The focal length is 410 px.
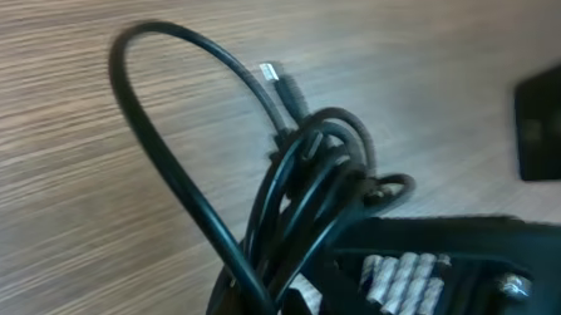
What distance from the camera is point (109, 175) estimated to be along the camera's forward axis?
20.7 cm

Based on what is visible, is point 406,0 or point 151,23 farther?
point 406,0

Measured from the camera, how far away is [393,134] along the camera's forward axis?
321 mm

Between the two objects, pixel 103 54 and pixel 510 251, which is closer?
pixel 510 251

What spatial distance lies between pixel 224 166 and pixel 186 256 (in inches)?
2.22

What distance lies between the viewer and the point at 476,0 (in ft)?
1.27

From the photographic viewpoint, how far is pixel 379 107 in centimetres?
31.4

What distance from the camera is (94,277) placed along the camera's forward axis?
20.1 cm

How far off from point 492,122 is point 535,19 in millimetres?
141

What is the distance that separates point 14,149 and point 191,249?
0.10 metres

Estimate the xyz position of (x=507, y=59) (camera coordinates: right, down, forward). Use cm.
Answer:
(22.4, -9.7, 41.1)

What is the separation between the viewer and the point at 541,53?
447 mm

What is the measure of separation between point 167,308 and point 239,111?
12.1 centimetres

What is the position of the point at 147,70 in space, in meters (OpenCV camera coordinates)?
(-0.073, -0.047, 0.219)

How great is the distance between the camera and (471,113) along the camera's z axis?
0.38 meters

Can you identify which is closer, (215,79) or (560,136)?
(560,136)

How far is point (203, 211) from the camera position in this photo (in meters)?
0.09

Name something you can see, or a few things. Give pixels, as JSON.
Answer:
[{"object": "cable", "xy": [300, 183]}]
